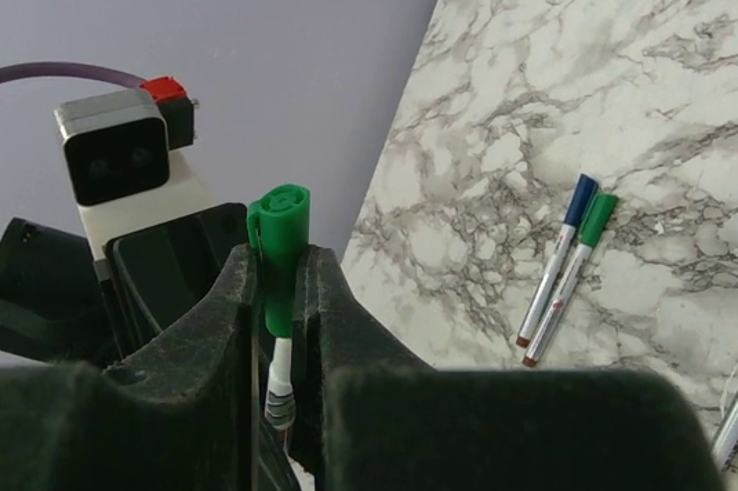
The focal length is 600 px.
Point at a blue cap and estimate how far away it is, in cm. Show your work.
Position in the image: (584, 192)
Endpoints: (572, 225), (590, 178)
Span in pixels = √((590 − 572)² + (225 − 178)²) = 50 px
True span ≈ 3.7 cm
Depth = focal length × true span ÷ span in pixels = 600 × 3.7 ÷ 50 = 44.4 cm
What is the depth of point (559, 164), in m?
0.501
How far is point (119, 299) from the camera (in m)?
0.245
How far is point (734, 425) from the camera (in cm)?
30.2
